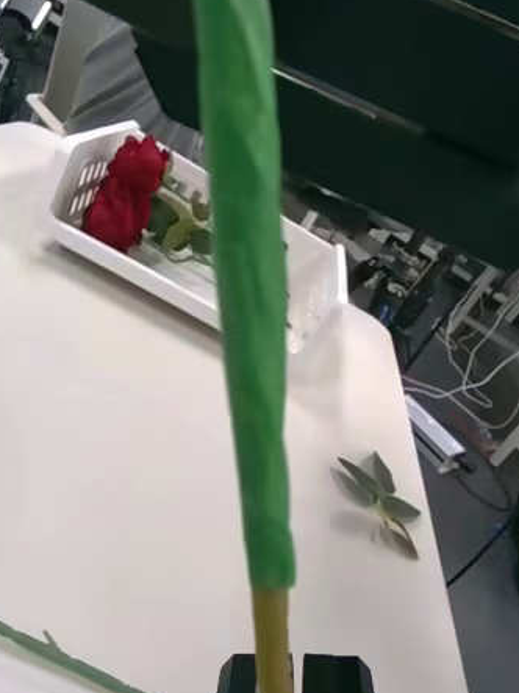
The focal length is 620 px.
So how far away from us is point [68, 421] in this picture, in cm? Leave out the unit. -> 50.4
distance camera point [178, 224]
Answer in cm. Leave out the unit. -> 79.8
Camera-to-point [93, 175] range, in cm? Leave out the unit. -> 79.8
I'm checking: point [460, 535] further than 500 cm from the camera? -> no
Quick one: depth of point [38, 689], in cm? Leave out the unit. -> 32.1
